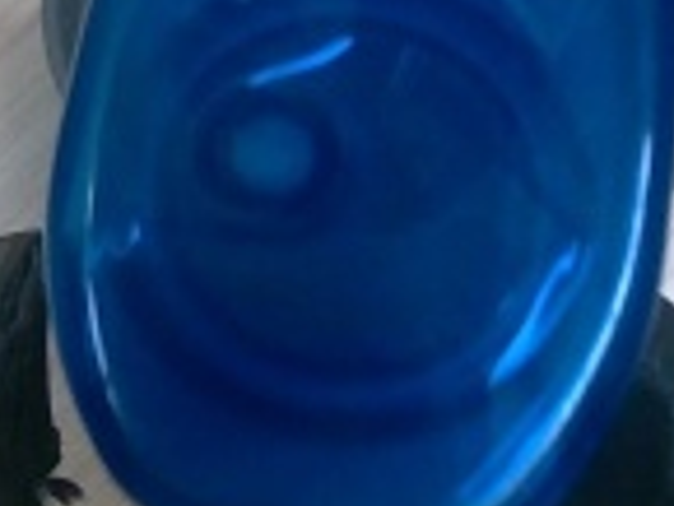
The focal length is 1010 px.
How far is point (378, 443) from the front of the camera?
0.247 feet

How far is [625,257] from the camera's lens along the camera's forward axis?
0.078m

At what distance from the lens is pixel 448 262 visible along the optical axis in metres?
0.077

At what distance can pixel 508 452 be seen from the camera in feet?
0.250

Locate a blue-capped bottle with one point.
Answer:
(369,183)

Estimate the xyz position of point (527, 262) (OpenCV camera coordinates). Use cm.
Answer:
(1.4, 0.1, 7.8)

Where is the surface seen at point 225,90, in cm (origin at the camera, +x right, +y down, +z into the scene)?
(-0.9, -1.2, 7.7)

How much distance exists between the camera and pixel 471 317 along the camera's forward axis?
0.077 meters

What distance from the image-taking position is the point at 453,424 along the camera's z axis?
0.076 meters

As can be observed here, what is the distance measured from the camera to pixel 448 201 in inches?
3.06

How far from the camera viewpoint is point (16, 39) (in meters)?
0.220
